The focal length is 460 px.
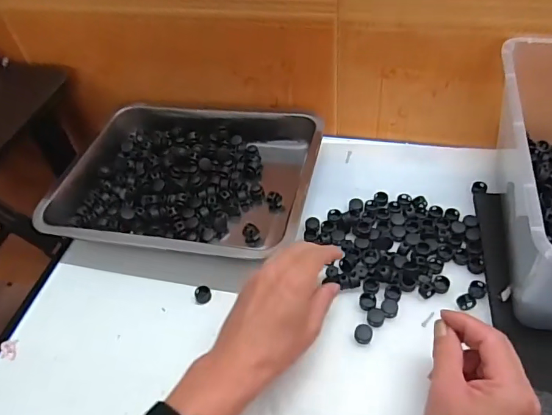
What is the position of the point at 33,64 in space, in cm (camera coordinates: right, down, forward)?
(-34.8, -20.6, 68.1)

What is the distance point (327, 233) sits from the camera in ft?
1.734

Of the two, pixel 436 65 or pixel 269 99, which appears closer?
pixel 436 65

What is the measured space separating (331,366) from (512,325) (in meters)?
0.181

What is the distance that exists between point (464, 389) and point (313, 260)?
15.4cm

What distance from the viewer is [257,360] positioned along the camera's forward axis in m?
0.358

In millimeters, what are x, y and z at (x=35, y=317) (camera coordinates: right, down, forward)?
(-259, 119, 512)

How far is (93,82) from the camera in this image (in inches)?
27.52

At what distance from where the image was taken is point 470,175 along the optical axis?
0.570m

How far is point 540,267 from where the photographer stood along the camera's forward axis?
360 millimetres

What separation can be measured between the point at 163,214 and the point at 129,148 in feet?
0.464

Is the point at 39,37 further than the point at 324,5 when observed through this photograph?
Yes

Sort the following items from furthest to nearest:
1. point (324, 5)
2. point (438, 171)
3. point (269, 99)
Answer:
1. point (269, 99)
2. point (438, 171)
3. point (324, 5)

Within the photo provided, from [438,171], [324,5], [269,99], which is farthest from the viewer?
[269,99]

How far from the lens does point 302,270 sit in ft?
1.289

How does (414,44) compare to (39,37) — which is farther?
(39,37)

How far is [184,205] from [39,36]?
1.093 feet

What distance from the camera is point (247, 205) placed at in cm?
59.1

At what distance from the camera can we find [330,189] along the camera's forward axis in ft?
1.873

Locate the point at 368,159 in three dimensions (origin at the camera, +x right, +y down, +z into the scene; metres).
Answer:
(0.123, -0.064, 0.610)

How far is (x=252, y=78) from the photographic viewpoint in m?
0.627

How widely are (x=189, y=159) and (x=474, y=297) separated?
37.9cm

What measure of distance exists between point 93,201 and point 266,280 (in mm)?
315
